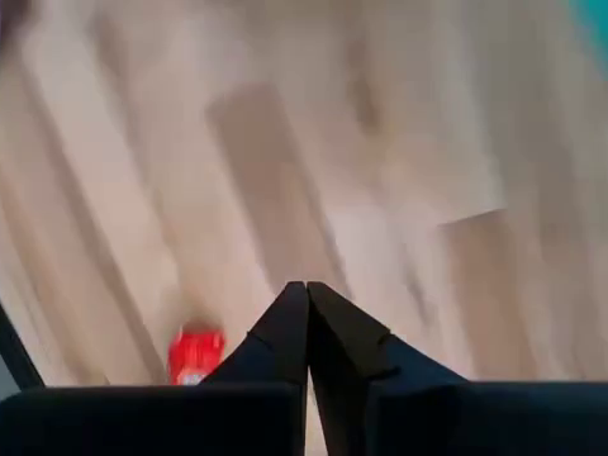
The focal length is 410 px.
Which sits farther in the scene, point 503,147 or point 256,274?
point 256,274

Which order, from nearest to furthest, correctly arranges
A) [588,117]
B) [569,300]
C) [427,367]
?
[427,367], [588,117], [569,300]

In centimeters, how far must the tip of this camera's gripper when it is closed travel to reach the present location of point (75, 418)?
7.9

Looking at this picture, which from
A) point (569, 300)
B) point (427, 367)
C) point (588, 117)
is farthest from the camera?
point (569, 300)

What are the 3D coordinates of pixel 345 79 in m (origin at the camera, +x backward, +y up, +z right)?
(-0.208, 0.074, 0.020)

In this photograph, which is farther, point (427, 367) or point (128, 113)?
point (128, 113)

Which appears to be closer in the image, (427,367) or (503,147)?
(427,367)

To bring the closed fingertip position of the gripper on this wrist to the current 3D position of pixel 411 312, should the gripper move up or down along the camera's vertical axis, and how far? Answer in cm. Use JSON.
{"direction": "down", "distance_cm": 2.9}

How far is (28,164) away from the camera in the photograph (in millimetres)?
234

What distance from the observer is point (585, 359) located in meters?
0.239

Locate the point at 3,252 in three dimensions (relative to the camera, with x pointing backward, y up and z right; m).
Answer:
(-0.252, -0.016, -0.196)

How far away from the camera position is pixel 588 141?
208mm

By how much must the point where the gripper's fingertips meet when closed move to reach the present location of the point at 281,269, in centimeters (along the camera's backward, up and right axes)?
(-12.9, -0.5, -1.5)

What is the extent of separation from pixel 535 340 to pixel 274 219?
16.1 cm

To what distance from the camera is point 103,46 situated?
8.33 inches

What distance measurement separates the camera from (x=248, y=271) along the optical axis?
0.240 m

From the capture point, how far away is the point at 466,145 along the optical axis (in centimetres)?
21.2

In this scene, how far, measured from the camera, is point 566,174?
21.3 cm

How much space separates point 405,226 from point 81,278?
20.2 centimetres

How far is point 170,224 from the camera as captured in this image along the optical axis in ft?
0.775

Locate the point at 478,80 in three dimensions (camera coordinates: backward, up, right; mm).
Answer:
(-204, 71, 83)

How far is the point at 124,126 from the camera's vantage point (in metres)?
0.223

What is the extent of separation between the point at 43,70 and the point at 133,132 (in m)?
0.061

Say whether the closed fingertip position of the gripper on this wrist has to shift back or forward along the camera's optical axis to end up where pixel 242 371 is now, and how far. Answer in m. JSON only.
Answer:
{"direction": "back", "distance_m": 0.049}

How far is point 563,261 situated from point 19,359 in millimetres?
348

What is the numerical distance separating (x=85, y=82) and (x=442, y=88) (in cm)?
18.9

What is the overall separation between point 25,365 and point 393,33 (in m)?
0.315
